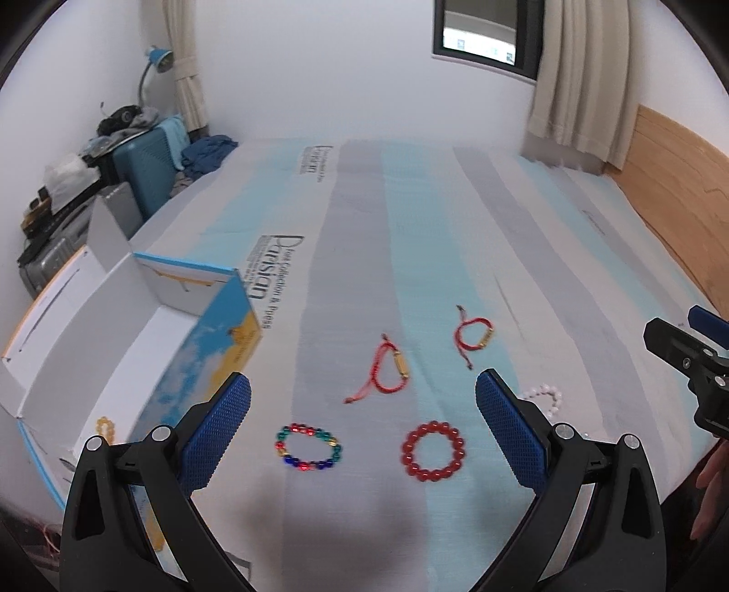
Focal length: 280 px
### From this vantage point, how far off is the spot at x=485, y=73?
about 796 millimetres

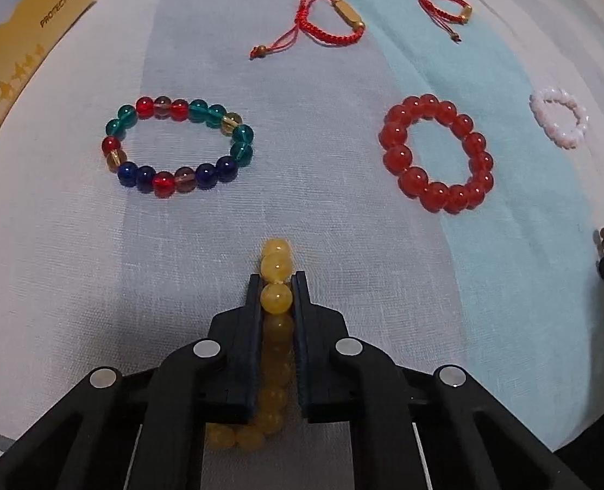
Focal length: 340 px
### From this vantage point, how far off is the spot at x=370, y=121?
about 163 millimetres

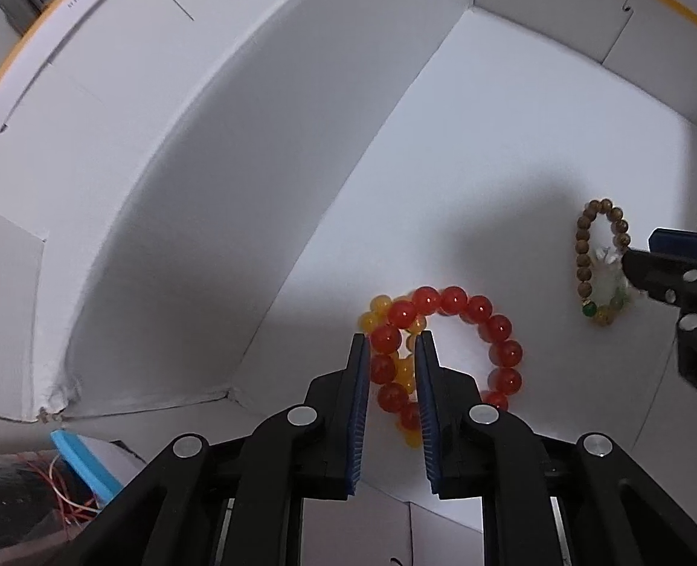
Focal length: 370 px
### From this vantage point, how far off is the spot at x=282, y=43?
about 101 millimetres

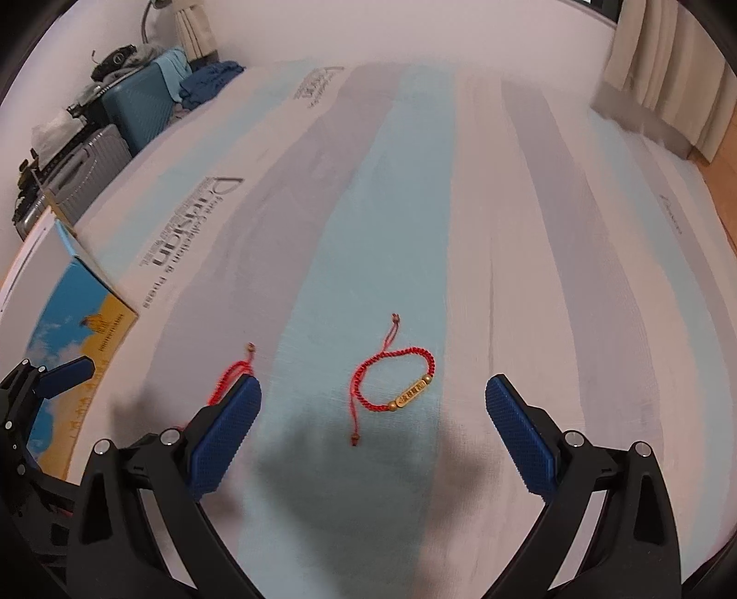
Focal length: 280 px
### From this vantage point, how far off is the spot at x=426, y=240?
about 320 millimetres

